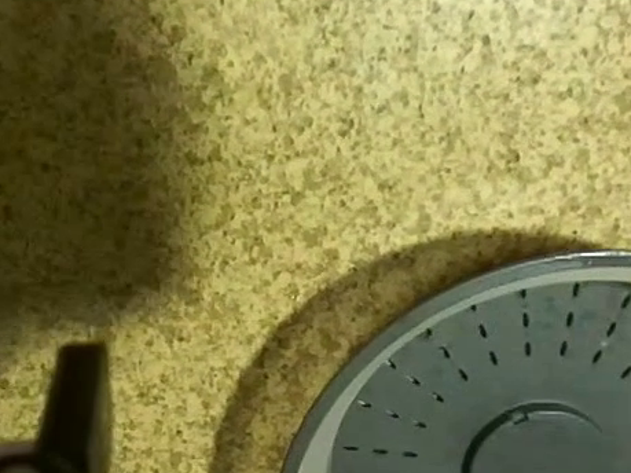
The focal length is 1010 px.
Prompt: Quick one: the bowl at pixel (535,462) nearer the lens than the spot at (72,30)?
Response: no

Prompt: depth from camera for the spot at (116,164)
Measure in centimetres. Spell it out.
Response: forty-six centimetres

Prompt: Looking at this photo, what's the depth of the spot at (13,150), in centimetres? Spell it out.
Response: forty-five centimetres

